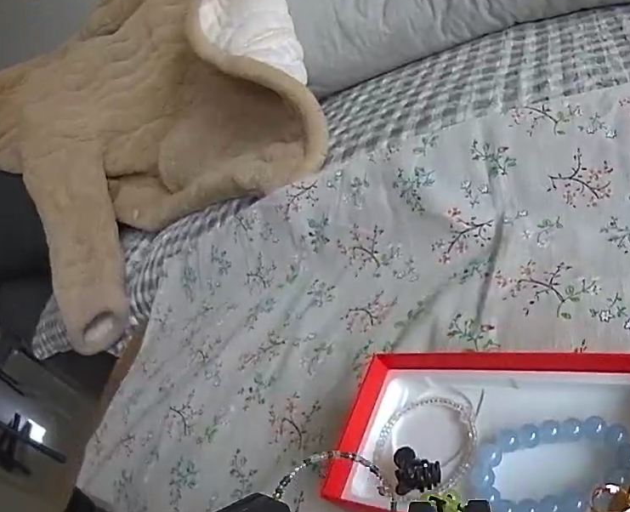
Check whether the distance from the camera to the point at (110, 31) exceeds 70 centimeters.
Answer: Yes.
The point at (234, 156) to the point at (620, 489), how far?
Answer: 72.0 centimeters.
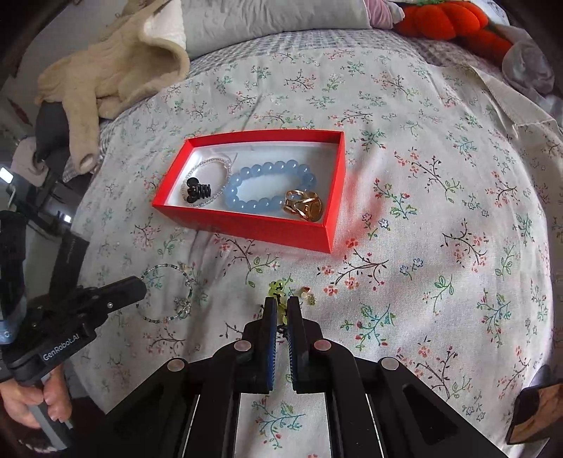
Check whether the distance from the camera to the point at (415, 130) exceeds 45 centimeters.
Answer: No.
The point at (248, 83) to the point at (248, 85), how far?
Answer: 0.5 centimeters.
